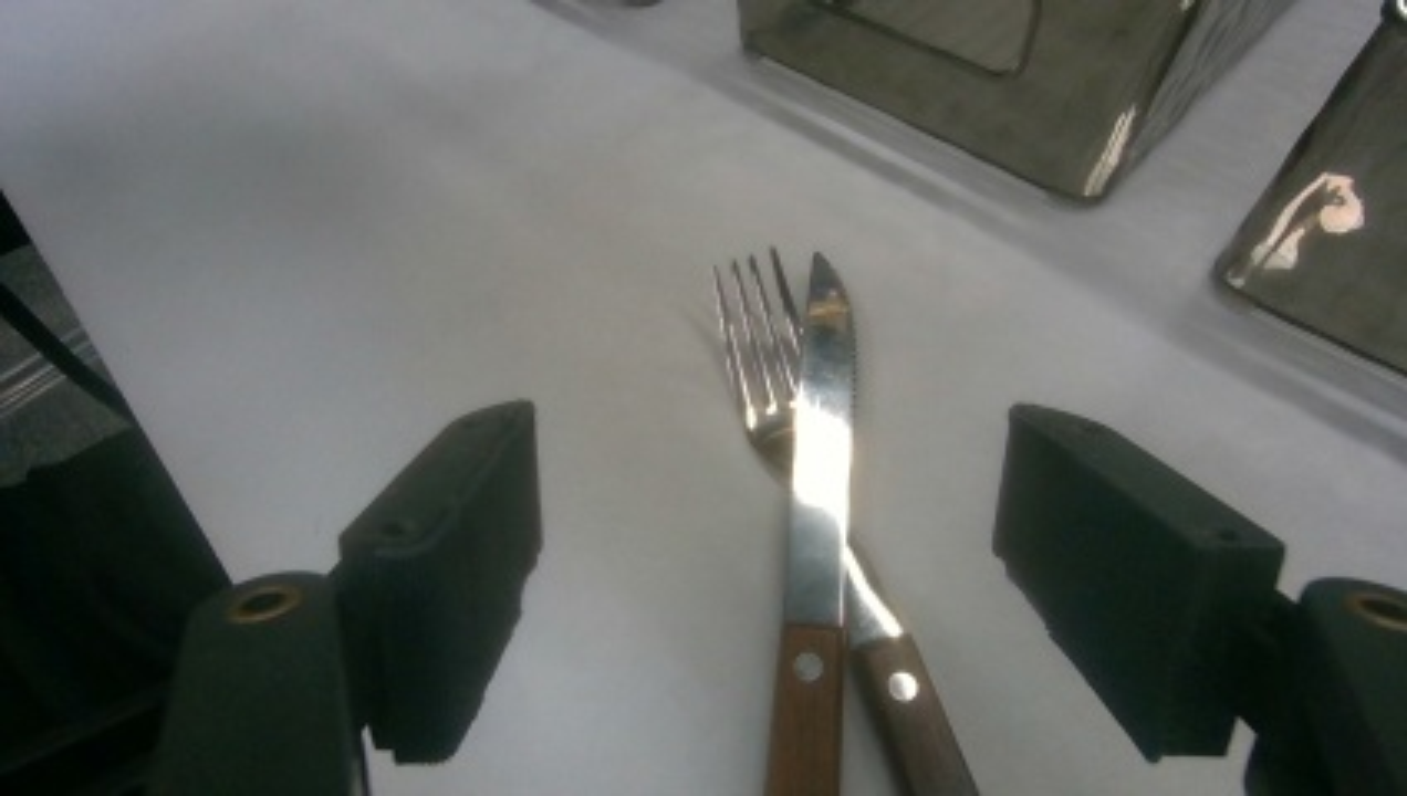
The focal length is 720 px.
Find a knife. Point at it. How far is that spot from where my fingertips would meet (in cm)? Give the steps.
Where the fingertips would meet: pixel (759, 441), depth ≈ 11.2 cm
Knife: pixel (804, 754), depth ≈ 13.8 cm
Ahead = object depth - fingertip depth = 13.8 - 11.2 = 2.6 cm
Right of the fingertips ≈ 1.1 cm
Down from the fingertips ≈ 6.2 cm
Total distance = sqrt(ahead^2 + right^2 + down^2) = sqrt(2.6^2 + 1.1^2 + 6.2^2) = 6.8 cm
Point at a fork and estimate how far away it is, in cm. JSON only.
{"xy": [758, 326], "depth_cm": 20.9}
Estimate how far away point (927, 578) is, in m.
0.165
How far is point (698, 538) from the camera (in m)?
0.176
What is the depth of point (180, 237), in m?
0.255
